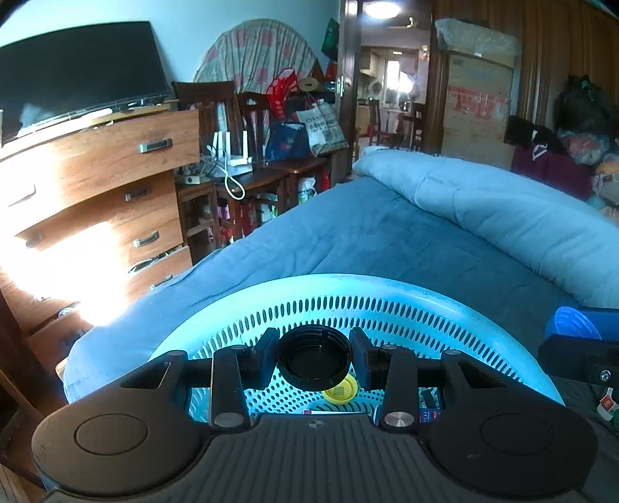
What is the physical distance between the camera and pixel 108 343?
343 mm

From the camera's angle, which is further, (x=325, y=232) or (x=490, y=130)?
(x=490, y=130)

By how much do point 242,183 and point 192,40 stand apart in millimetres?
932

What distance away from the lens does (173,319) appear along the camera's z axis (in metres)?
0.407

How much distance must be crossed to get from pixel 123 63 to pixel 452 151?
5.750 feet

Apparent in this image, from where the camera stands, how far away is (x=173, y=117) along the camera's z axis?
732 mm

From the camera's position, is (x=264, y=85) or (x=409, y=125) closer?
(x=264, y=85)

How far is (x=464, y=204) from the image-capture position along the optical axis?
0.717 metres

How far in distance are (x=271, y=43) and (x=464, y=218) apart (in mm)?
1812

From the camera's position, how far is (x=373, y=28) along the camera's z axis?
6.500ft

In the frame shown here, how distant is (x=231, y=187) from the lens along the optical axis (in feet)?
4.054

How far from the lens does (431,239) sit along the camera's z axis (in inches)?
27.55

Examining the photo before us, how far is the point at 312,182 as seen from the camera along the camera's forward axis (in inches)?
72.64

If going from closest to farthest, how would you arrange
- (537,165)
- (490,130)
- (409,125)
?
(537,165) < (490,130) < (409,125)

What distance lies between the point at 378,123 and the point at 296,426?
9.406 ft

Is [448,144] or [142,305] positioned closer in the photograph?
[142,305]

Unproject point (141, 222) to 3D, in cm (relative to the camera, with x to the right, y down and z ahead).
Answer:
(-65.7, -16.1, 93.8)

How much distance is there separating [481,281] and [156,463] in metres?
0.654

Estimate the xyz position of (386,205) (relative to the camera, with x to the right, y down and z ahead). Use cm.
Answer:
(22.0, -18.6, 87.4)

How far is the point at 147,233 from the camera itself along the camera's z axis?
975mm

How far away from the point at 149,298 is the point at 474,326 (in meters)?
0.490

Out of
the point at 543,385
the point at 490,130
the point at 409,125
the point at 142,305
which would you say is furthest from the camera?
the point at 409,125

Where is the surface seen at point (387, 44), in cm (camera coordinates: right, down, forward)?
(65.6, -202.3, 202.6)
